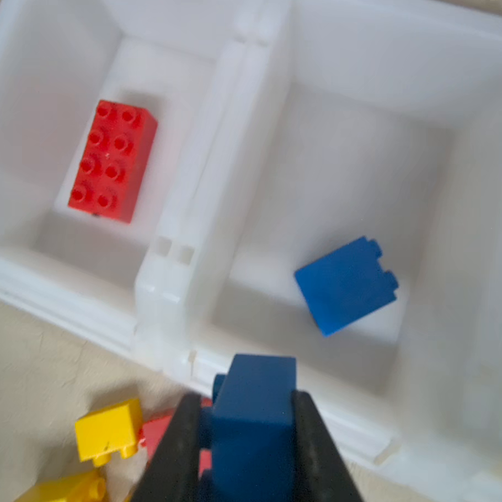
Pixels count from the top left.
Give an estimate of the overall length of the square yellow brick at 106,431. [cm] 3.5
Along the viewing direction, how far away is the square yellow brick at 106,431 in cm? 19.8
